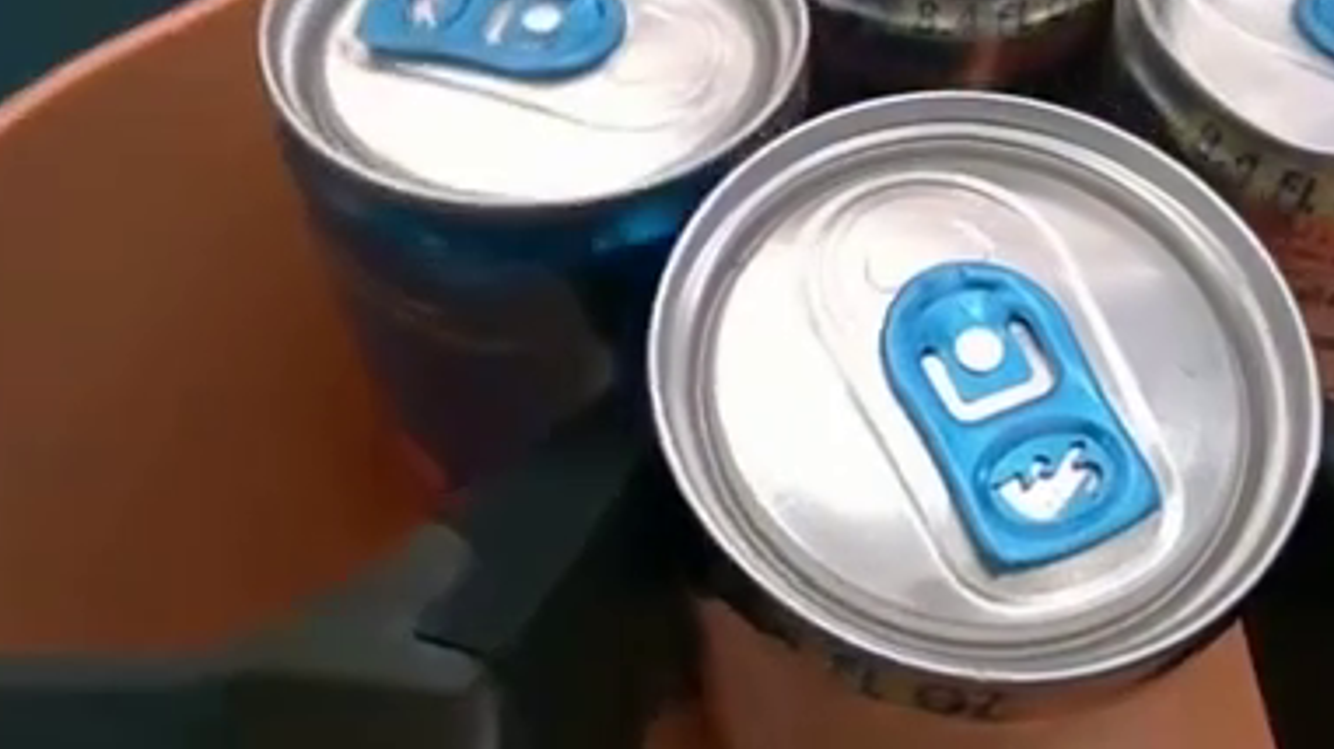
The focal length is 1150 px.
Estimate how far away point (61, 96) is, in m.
0.122
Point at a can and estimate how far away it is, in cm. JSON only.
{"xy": [533, 26], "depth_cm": 10.7}
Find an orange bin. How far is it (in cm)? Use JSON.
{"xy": [75, 348], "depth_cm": 12.9}
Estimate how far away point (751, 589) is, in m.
0.076
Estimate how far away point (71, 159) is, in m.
0.125
